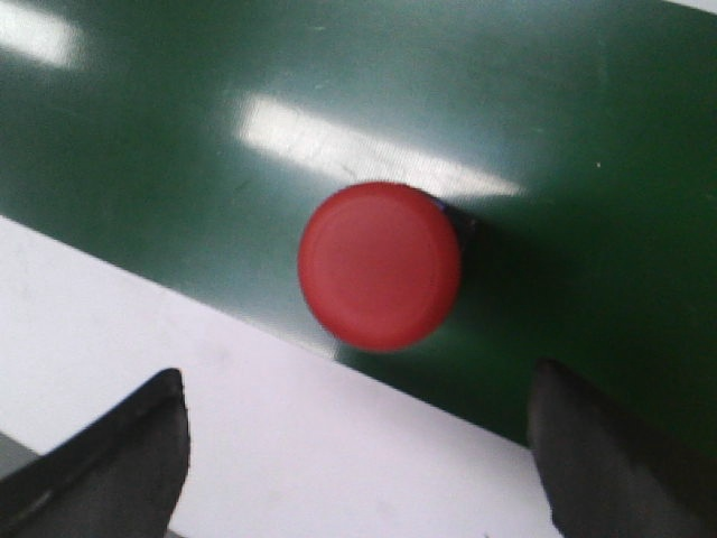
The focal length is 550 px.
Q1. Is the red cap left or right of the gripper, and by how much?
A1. 2 mm right.

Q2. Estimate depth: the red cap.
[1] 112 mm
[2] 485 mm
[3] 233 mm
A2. [1] 112 mm

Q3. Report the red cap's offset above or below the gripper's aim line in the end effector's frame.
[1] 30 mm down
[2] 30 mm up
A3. [2] 30 mm up

